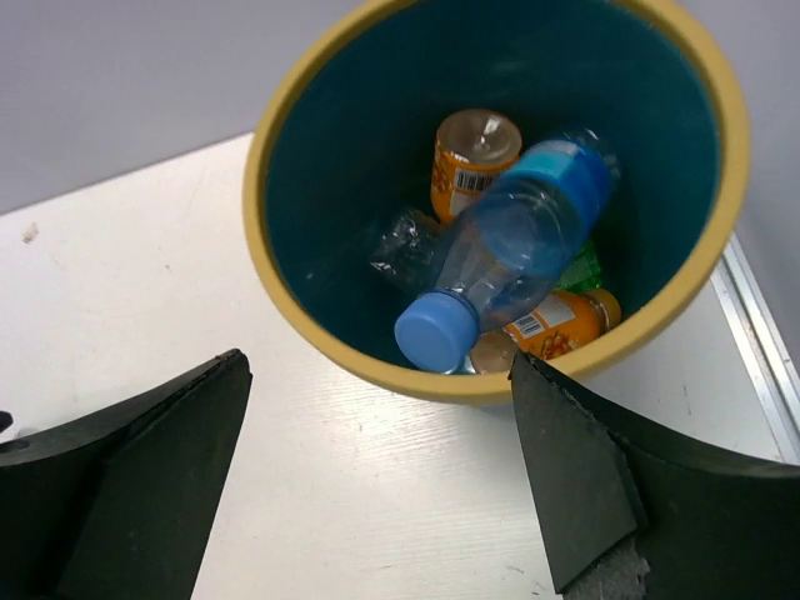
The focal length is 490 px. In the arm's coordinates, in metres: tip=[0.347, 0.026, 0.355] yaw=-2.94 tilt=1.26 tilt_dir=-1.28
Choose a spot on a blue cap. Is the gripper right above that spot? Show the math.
Blue cap: pixel (448, 338)
Spot straight below the gripper: (427, 398)
Gap right in the picture ≈ 0.007 m
Gap up in the picture ≈ 0.029 m
Picture right, in the arm's axes = (cos(yaw), sin(yaw)) = (cos(-2.94), sin(-2.94)) = (-0.980, -0.200)
Picture up, in the arm's axes = (-sin(yaw), cos(yaw)) = (0.200, -0.980)
Move = gap right · picture right + gap up · picture up = 0.007 · (-0.980, -0.200) + 0.029 · (0.200, -0.980) = (-0.001, -0.030) m
Target = tip + move = (0.347, 0.026) + (-0.001, -0.030) = (0.346, -0.004) m
Distance to move = √((-0.001)² + (-0.030)²) = 0.030 m
Lined up (within 0.02 m)? 0.030 ≥ 0.02, so no
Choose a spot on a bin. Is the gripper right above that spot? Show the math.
Bin: pixel (631, 69)
Spot straight below the gripper: (427, 398)
Gap right in the picture ≈ 0.113 m
Gap up in the picture ≈ 0.183 m
Picture right, in the arm's axes = (cos(yaw), sin(yaw)) = (cos(-2.94), sin(-2.94)) = (-0.980, -0.200)
Picture up, in the arm's axes = (-sin(yaw), cos(yaw)) = (0.200, -0.980)
Move = gap right · picture right + gap up · picture up = 0.113 · (-0.980, -0.200) + 0.183 · (0.200, -0.980) = (-0.074, -0.202) m
Target = tip + move = (0.347, 0.026) + (-0.074, -0.202) = (0.273, -0.176) m
Distance to move = √((-0.074)² + (-0.202)²) = 0.215 m
Lined up (within 0.02 m)? 0.215 ≥ 0.02, so no
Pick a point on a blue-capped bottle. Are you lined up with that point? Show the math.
Blue-capped bottle: pixel (509, 246)
Spot straight below the gripper: (427, 398)
Gap right in the picture ≈ 0.037 m
Gap up in the picture ≈ 0.095 m
Picture right, in the arm's axes = (cos(yaw), sin(yaw)) = (cos(-2.94), sin(-2.94)) = (-0.980, -0.200)
Picture up, in the arm's axes = (-sin(yaw), cos(yaw)) = (0.200, -0.980)
Move = gap right · picture right + gap up · picture up = 0.037 · (-0.980, -0.200) + 0.095 · (0.200, -0.980) = (-0.017, -0.101) m
Target = tip + move = (0.347, 0.026) + (-0.017, -0.101) = (0.330, -0.075) m
Distance to move = √((-0.017)² + (-0.101)²) = 0.102 m
Lined up (within 0.02 m)? 0.102 ≥ 0.02, so no
